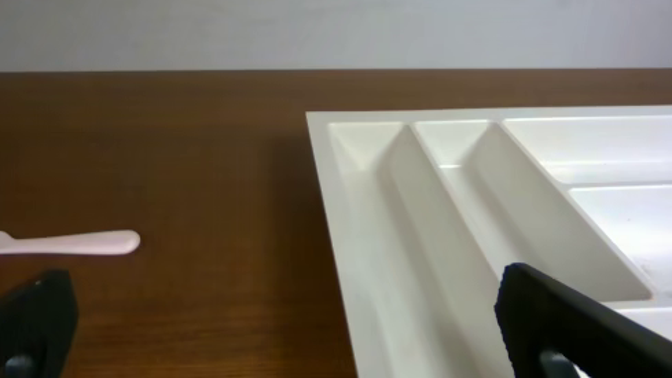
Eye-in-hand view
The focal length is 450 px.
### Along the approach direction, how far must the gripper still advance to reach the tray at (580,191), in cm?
20.9

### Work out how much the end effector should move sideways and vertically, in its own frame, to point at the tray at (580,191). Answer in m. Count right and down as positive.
(0.218, 0.115)

